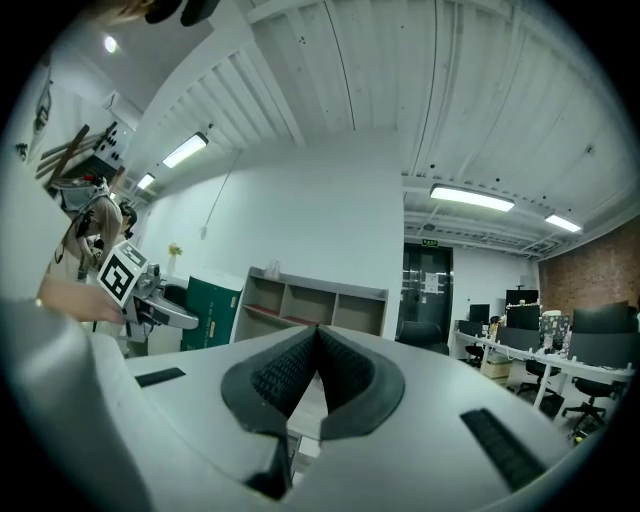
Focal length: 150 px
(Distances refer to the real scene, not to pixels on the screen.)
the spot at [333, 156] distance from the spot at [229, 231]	1.24 meters.
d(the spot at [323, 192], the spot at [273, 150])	1.02 meters.
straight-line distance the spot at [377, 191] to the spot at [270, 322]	1.25 meters.
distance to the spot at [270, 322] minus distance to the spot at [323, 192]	-0.19 meters.
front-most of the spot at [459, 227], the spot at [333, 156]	The spot at [333, 156].
